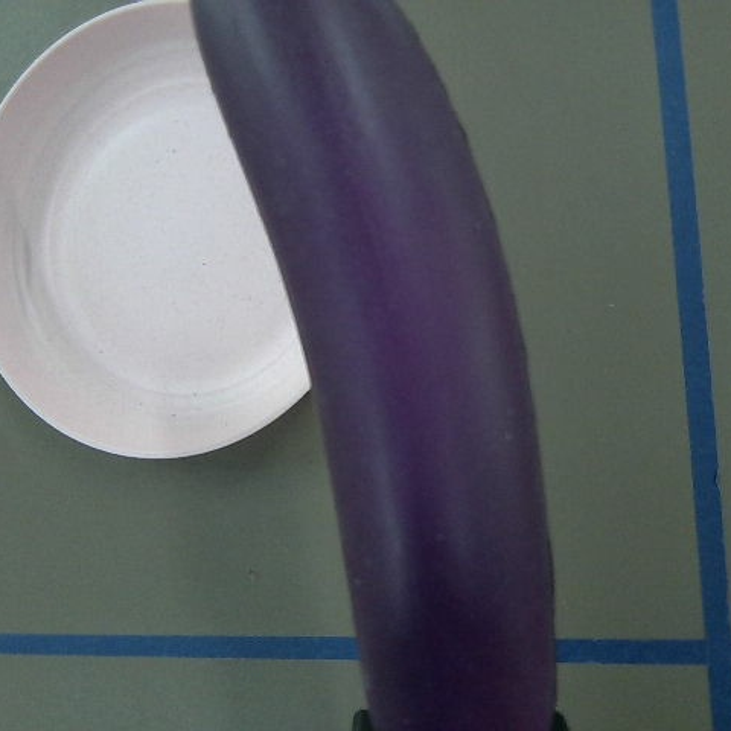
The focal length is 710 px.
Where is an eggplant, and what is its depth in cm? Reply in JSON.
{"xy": [343, 125], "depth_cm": 10.5}
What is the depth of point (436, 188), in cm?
10.8
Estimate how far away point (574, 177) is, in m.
0.297
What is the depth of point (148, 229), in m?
0.335
